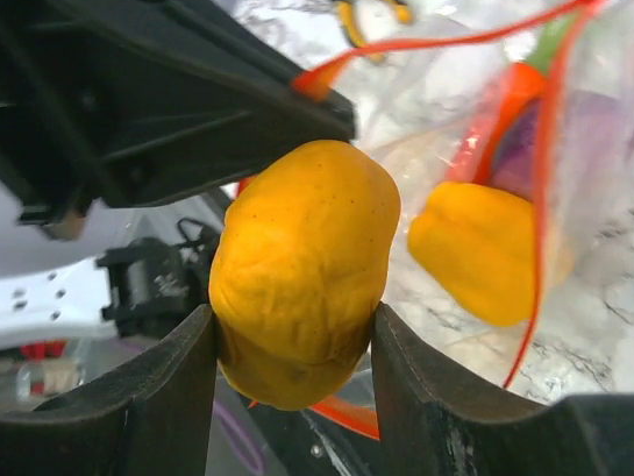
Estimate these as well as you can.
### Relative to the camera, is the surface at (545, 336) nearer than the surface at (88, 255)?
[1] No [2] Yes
2

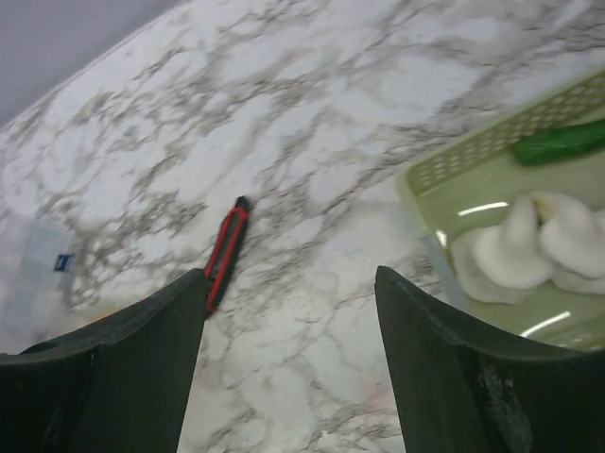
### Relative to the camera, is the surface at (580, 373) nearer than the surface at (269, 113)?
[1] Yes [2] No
1

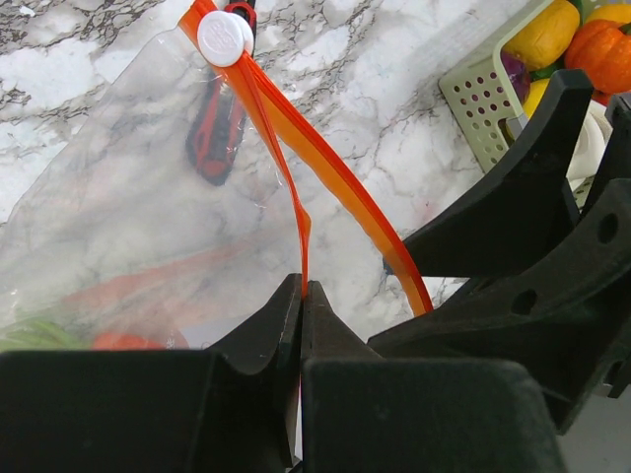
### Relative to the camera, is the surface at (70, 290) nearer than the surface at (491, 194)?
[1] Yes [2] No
2

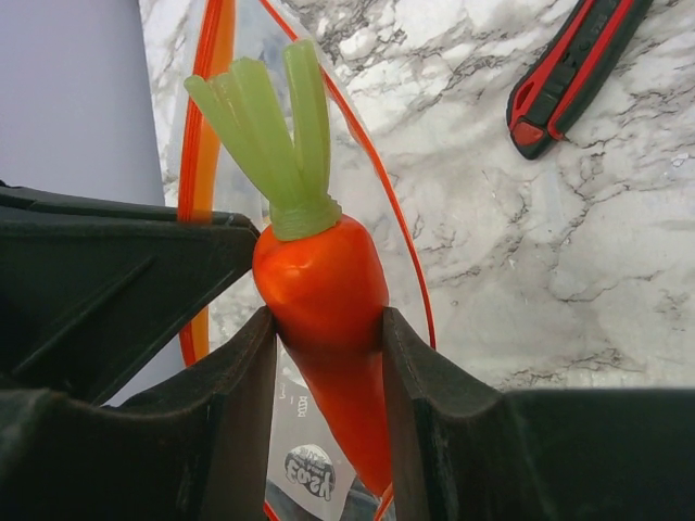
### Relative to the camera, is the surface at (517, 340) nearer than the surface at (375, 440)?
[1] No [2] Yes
1

